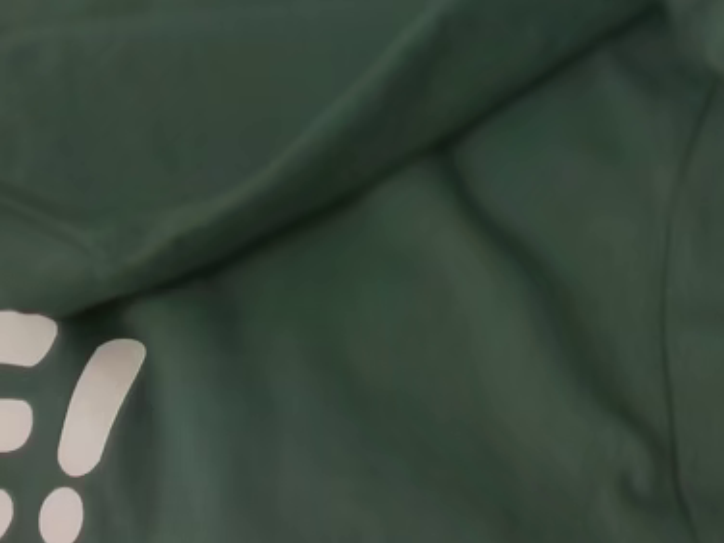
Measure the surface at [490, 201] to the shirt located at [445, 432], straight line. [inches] 2.1
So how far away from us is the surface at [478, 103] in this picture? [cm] 26.3
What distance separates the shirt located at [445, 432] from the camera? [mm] 240
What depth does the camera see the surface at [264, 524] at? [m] 0.247
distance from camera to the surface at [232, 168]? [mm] 287
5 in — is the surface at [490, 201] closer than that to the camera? no
